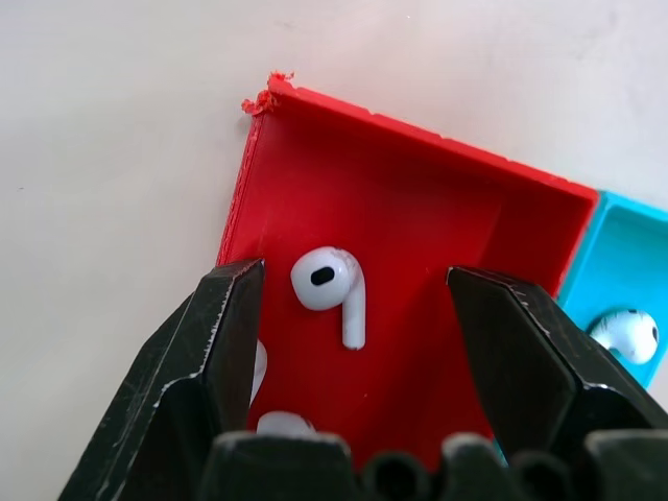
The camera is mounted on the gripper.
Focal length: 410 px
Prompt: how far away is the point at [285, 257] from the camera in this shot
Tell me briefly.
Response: Roughly 110 millimeters.

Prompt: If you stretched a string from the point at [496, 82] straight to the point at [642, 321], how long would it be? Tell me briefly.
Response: It's about 80 millimeters.

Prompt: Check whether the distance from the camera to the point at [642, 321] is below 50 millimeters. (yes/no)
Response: No

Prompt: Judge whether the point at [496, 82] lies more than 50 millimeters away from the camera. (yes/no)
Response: Yes

